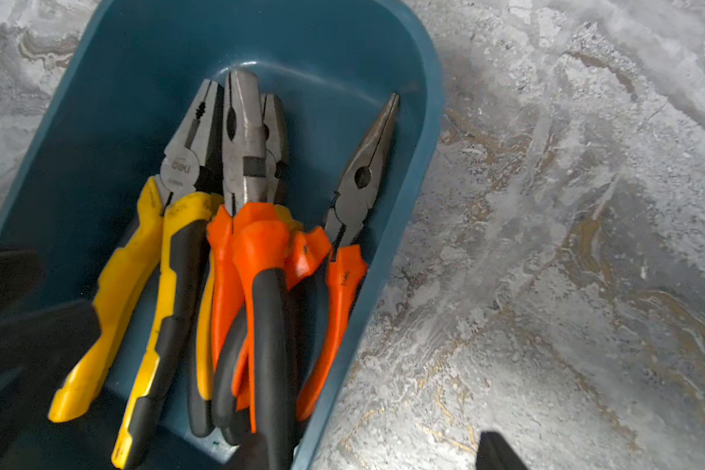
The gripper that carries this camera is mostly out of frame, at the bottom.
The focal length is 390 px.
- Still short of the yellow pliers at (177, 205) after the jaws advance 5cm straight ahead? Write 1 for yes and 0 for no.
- 1
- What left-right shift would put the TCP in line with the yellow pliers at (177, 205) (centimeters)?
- left 9.5cm
